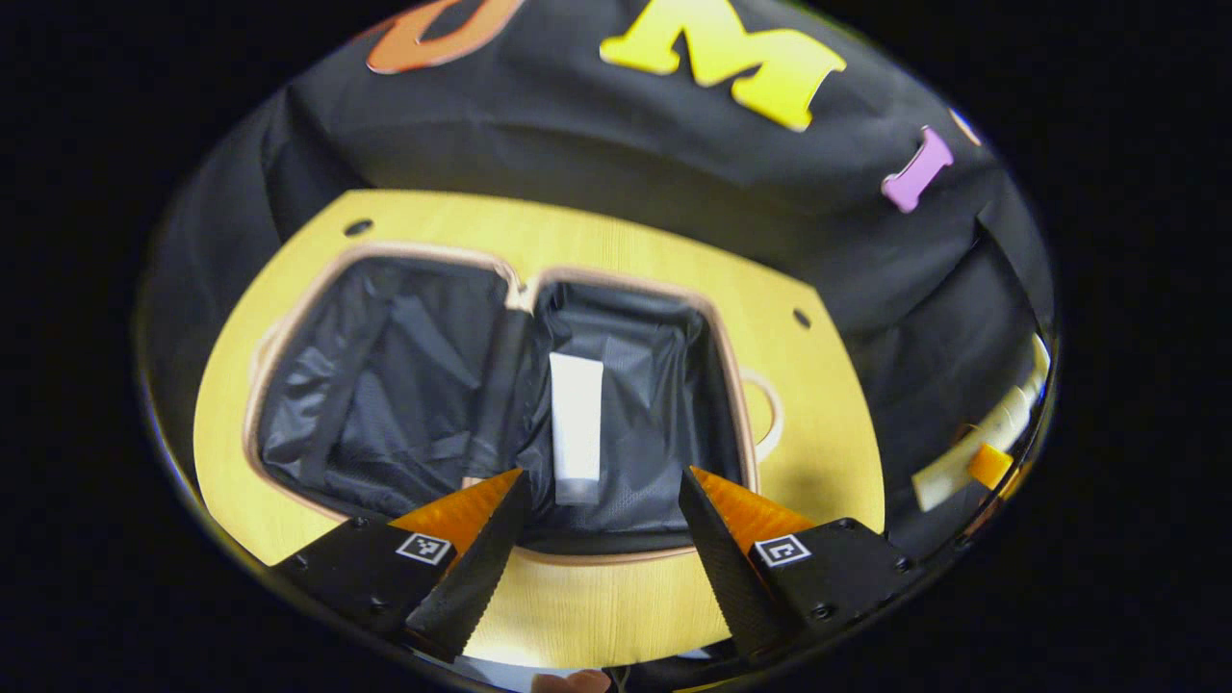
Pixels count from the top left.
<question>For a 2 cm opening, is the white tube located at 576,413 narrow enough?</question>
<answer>No.</answer>
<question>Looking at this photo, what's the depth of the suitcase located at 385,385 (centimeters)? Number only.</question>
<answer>19.8</answer>
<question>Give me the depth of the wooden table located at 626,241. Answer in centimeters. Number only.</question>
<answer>47.7</answer>
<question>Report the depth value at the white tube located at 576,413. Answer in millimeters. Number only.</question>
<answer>272</answer>
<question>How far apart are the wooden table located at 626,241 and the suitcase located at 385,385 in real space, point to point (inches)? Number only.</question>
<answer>16.6</answer>
